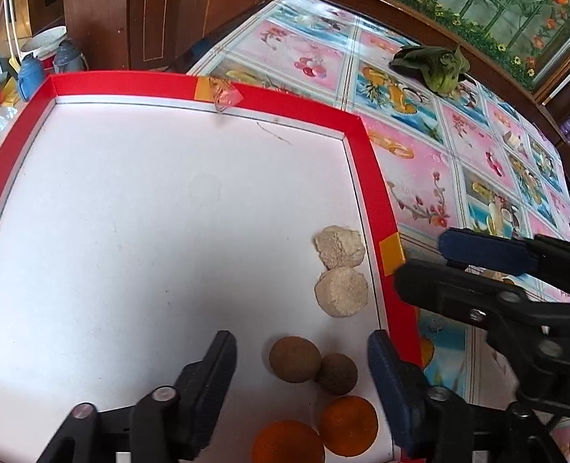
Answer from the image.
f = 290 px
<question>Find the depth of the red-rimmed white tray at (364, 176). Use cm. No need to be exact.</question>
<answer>22</answer>
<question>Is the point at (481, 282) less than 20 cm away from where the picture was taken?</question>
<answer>yep</answer>
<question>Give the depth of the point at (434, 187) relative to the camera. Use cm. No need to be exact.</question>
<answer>26</answer>
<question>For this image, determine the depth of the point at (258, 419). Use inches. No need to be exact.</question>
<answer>5</answer>
